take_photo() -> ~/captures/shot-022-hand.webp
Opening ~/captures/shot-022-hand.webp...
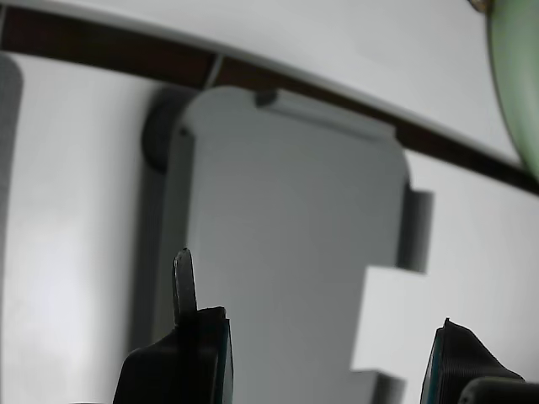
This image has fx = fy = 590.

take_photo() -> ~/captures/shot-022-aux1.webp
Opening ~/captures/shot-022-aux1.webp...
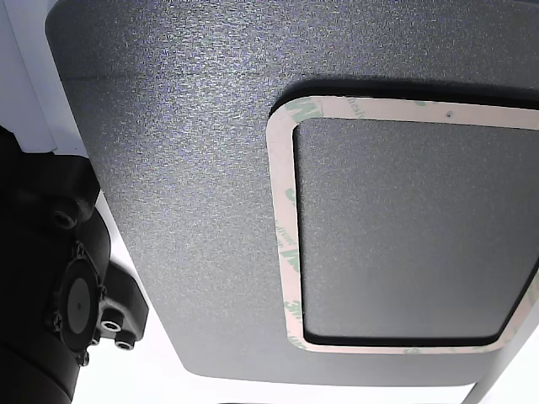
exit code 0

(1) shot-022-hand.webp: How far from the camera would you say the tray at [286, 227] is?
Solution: roughly 32.6 centimetres
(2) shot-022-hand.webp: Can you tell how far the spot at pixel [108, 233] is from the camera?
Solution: roughly 32.2 centimetres
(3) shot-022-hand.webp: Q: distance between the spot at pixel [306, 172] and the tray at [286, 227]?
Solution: roughly 3.3 centimetres
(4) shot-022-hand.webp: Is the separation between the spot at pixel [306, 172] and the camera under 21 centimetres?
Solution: no
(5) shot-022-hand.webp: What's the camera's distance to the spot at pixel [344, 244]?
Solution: roughly 35.3 centimetres
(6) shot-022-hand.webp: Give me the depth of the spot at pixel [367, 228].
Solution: roughly 36.3 centimetres
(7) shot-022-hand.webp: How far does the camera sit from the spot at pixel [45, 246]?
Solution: roughly 29.9 centimetres
